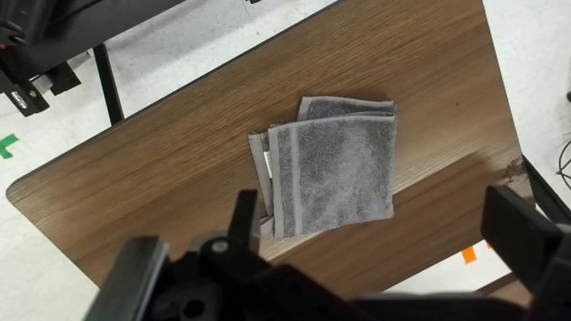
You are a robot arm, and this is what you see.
The direct distance between pixel 212,113 and the towel at 342,173 works out to 0.20 meters.
Measured point to point, pixel 348,187 and pixel 140,183 are 0.28 meters apart.
Pixel 511,230 sits 0.14 meters from the camera.
The range from the camera to the towel at 342,173 is 0.57 meters.
The picture puts pixel 207,180 at a depth of 0.56 meters.
Relative to the camera, pixel 92,105 sits at a depth of 1.22 meters.
The camera is separated from pixel 212,113 by 0.52 meters.
